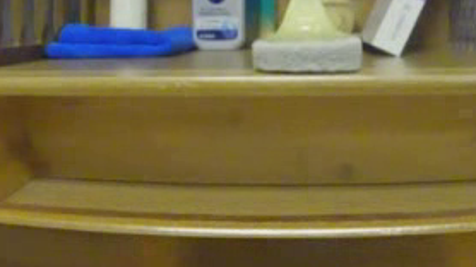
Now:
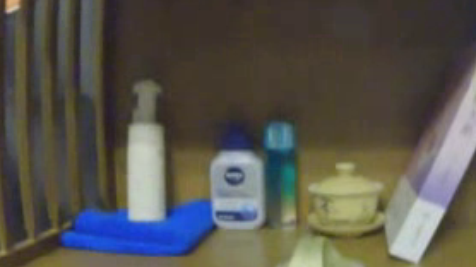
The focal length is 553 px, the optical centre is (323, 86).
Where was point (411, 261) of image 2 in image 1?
[392, 53]
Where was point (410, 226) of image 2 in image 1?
[390, 20]
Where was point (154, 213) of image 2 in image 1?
[137, 25]
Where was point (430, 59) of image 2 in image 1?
out of view
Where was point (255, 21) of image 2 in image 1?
out of view
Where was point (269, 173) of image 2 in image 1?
out of view
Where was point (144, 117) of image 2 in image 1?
out of view
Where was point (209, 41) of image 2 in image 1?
out of view
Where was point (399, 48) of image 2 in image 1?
out of view
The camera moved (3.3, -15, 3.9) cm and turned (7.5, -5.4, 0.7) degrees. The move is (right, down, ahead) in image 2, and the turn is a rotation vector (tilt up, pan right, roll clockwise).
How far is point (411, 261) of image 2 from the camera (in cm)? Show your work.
In image 1: (392, 53)
Lens distortion: too large to triangulate
Estimated depth ≈ 47.6 cm
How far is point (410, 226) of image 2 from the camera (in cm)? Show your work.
In image 1: (390, 20)
Lens distortion: too large to triangulate
Estimated depth ≈ 47.5 cm
